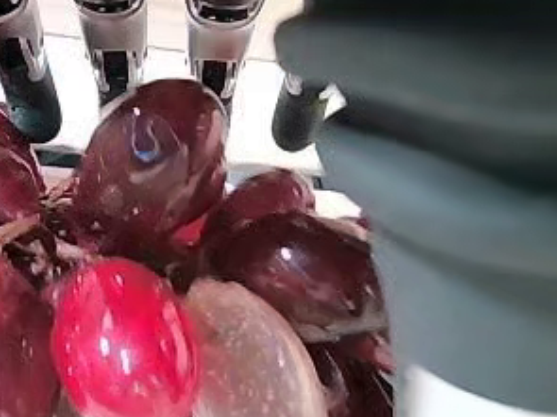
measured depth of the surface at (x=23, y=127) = 137mm.
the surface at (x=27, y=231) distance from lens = 109mm.
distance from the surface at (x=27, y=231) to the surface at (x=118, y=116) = 28mm.
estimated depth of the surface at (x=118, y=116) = 113mm.
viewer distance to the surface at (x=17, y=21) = 116mm.
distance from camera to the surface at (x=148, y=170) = 107mm.
